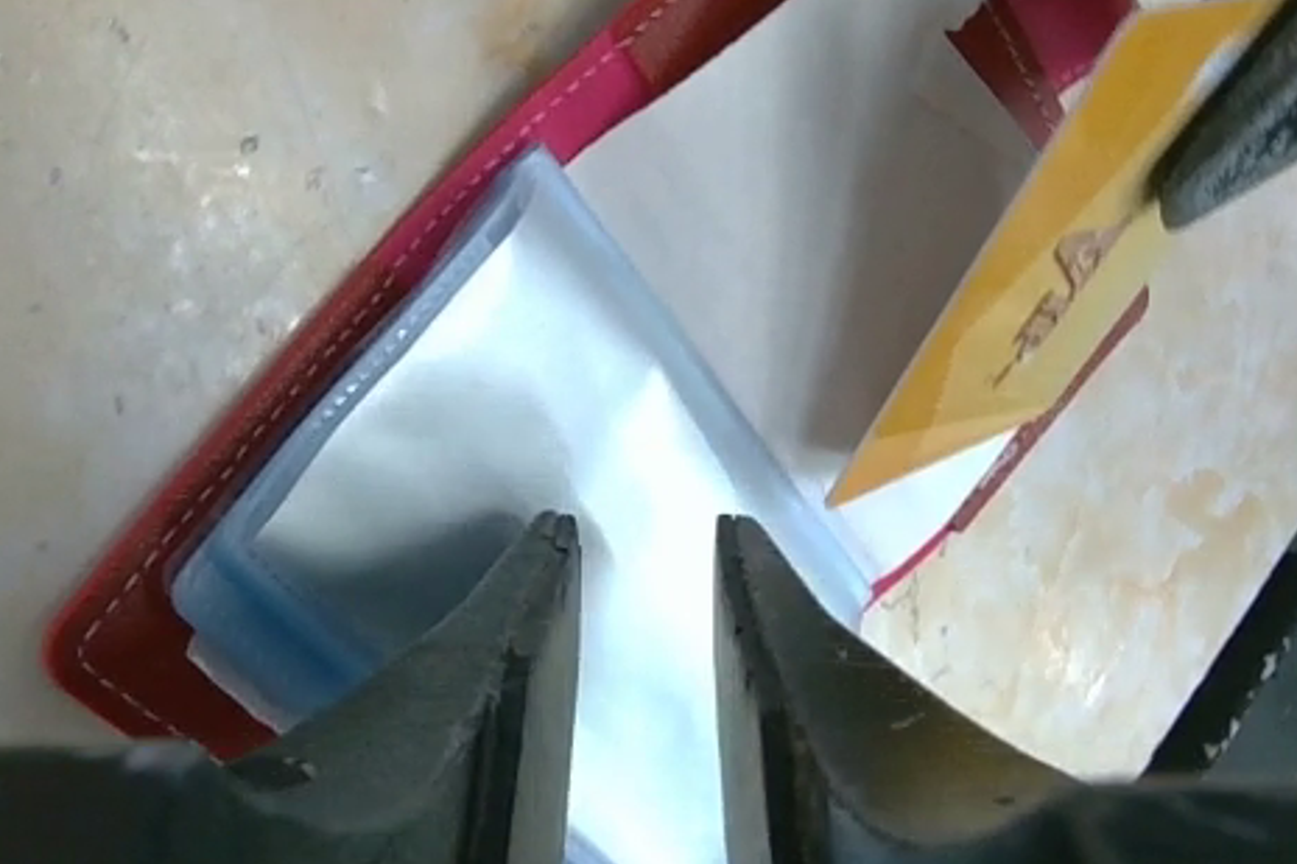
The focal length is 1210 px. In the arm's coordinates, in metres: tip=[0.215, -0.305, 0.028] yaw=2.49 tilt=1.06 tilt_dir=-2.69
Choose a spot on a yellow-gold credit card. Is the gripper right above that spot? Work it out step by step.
Yellow-gold credit card: at (1046, 264)
Going straight down, the gripper lands at: (583, 538)
Gap right in the image ~ 0.046 m
Gap up in the image ~ 0.037 m
Image right, in the arm's axes = (cos(yaw), sin(yaw)) = (cos(2.49), sin(2.49)) = (-0.795, 0.606)
Image up, in the arm's axes = (-sin(yaw), cos(yaw)) = (-0.606, -0.795)
Move = gap right * image right + gap up * image up = 0.046 * (-0.795, 0.606) + 0.037 * (-0.606, -0.795) = (-0.059, -0.002) m
Target = tip + move = (0.215, -0.305) + (-0.059, -0.002) = (0.156, -0.307) m
Length of the move = sqrt((-0.059)**2 + (-0.002)**2) = 0.059 m
Lined up (within 0.02 m)? 0.059 >= 0.02, so no
